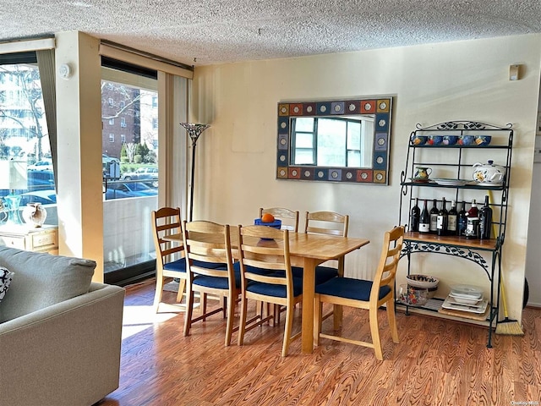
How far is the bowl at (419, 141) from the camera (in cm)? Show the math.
Endpoints: (410, 139), (427, 141)
Physical size ≈ 14.8 cm
Size in pixels = √((427 − 410)² + (141 − 139)²) = 17 px
Focal length ≈ 490 px
Distance from the camera = focal length × physical size / size in pixels = 490 × 14.8 / 17 = 426.6 cm
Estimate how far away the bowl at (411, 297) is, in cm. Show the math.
Endpoints: (398, 293), (428, 299)
Physical size ≈ 25.9 cm
Size in pixels = √((428 − 398)² + (299 − 293)²) = 31 px
Distance from the camera = focal length × physical size / size in pixels = 490 × 25.9 / 31 = 409.4 cm
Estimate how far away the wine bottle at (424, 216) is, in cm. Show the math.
Endpoints: (424, 200), (424, 233)
Physical size ≈ 27.9 cm
Size in pixels = 233 − 200 = 33 px
Distance from the camera = focal length × physical size / size in pixels = 490 × 27.9 / 33 = 414.3 cm
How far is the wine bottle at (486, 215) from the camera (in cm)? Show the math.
Endpoints: (486, 195), (484, 239)
Physical size ≈ 34.7 cm
Size in pixels = √((486 − 484)² + (239 − 195)²) = 44 px
Distance from the camera = focal length × physical size / size in pixels = 490 × 34.7 / 44 = 386.4 cm
